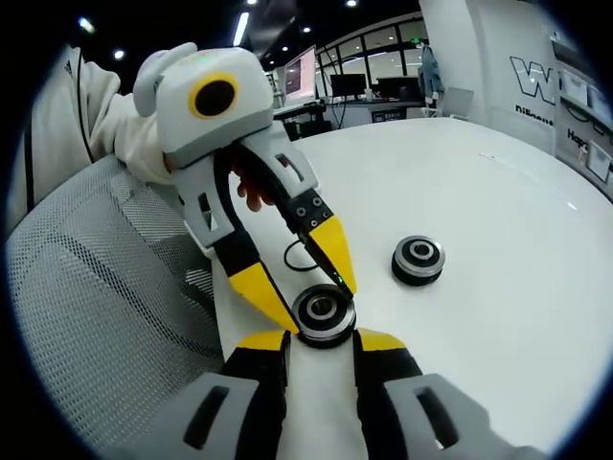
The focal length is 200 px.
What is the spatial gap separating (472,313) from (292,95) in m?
0.978

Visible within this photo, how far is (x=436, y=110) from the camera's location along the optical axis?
175.6 centimetres

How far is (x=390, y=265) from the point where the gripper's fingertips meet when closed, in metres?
0.077

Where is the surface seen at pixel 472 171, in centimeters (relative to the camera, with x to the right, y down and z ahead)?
(28.0, -11.5, 27.0)

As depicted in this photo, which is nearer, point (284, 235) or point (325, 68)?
point (284, 235)

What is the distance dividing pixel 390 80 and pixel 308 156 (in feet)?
11.069

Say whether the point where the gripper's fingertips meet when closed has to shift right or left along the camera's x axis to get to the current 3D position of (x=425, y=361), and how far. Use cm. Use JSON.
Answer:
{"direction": "right", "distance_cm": 6.4}

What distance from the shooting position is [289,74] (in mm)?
734

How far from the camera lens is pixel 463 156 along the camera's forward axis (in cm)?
32.6

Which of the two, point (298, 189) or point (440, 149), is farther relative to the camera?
point (440, 149)

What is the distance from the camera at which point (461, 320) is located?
0.350 ft

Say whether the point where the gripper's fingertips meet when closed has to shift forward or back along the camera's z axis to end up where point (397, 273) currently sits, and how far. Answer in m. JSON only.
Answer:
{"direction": "forward", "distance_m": 0.020}

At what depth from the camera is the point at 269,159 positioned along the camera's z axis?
0.396ft

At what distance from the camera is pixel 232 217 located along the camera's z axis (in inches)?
4.52

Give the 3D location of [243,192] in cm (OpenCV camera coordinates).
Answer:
(-6.7, -4.0, 17.7)

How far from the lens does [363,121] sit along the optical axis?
196.0 cm

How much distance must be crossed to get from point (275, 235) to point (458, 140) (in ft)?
1.839

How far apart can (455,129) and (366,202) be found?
642 mm

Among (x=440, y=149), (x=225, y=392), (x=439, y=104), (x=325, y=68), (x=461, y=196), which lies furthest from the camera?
(x=325, y=68)

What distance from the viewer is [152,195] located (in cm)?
22.0

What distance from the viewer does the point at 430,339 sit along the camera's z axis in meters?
0.105

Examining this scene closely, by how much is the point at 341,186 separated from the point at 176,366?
0.293 meters

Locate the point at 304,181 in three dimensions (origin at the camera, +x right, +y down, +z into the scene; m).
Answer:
(-0.008, -0.033, 0.121)

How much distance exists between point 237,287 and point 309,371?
0.226ft

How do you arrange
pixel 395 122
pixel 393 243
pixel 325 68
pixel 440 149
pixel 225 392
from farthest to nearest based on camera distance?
pixel 325 68 > pixel 395 122 > pixel 440 149 > pixel 393 243 > pixel 225 392

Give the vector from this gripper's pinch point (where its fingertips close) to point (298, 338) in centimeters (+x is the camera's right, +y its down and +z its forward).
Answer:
(-1.6, 1.0, 0.1)

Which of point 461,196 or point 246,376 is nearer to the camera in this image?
point 246,376
